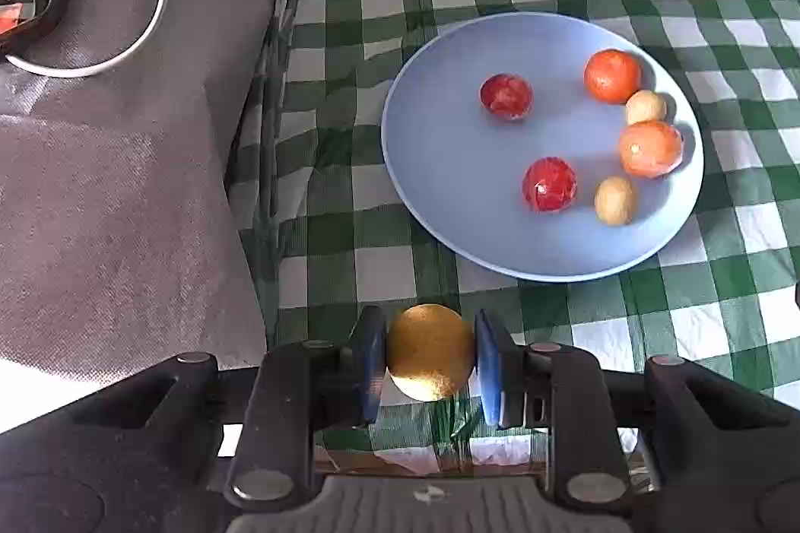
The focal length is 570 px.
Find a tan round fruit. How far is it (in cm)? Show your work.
Position in the image: (616, 192)
Edge pixels: (615, 176), (615, 225)
Span in pixels = 225 - 176 = 49 px
Real span ~ 2.8 cm
Depth = focal length * real span / span in pixels = 570 * 2.8 / 49 = 32.6 cm
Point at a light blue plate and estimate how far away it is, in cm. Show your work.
Position in the image: (455, 165)
Edge pixels: (387, 95), (696, 198)
Span in pixels = sqrt((696 - 387)**2 + (198 - 95)**2) = 326 px
Real span ~ 19.6 cm
Depth = focal length * real span / span in pixels = 570 * 19.6 / 326 = 34.3 cm
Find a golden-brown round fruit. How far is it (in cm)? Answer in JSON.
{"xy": [430, 343], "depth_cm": 12.8}
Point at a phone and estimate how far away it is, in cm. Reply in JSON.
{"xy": [12, 0], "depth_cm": 20.3}
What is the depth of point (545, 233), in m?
0.315
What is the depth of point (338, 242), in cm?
31.9
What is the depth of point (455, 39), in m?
0.370
